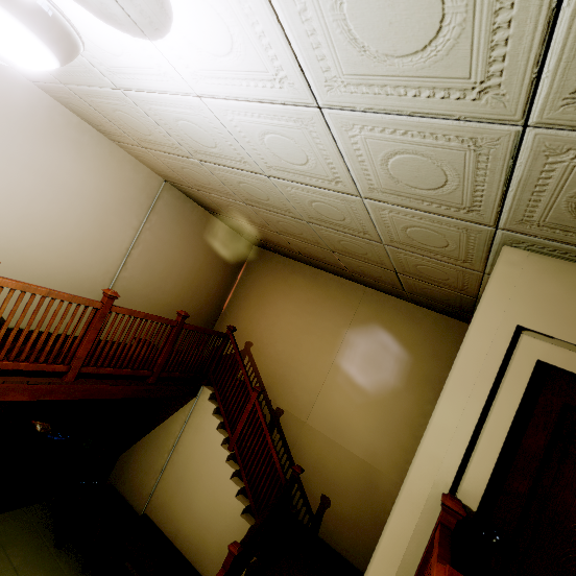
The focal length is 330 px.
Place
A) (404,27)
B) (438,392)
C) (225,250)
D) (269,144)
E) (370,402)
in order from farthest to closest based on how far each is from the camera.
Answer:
(225,250)
(370,402)
(438,392)
(269,144)
(404,27)

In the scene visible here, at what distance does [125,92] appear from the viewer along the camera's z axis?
9.34 feet

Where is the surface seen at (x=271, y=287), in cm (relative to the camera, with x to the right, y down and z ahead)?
(-35, -1, 734)

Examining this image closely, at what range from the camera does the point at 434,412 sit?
2.30 metres

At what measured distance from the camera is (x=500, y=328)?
2267mm

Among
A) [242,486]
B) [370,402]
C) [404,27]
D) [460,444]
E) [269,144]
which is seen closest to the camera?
[404,27]

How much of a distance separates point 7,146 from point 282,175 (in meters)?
3.20

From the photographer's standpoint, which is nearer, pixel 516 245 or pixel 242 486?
pixel 516 245

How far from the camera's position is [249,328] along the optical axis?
7296mm

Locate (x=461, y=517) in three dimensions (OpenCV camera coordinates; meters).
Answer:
(1.03, 1.36, 1.96)

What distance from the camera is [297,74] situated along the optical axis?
1684 mm

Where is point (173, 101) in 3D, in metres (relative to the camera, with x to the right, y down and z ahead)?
(-0.88, -1.44, 2.60)

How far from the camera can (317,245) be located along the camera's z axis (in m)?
5.00

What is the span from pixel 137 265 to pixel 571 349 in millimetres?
5582

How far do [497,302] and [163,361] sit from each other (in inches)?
163

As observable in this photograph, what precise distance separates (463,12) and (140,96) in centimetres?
259

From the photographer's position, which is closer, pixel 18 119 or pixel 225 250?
pixel 18 119

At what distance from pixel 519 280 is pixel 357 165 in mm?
1376

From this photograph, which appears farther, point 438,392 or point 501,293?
point 438,392

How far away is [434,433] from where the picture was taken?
7.44 ft

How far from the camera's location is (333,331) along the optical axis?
6.47 m

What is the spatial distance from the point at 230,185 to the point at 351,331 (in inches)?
142

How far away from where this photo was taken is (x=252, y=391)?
17.3 feet
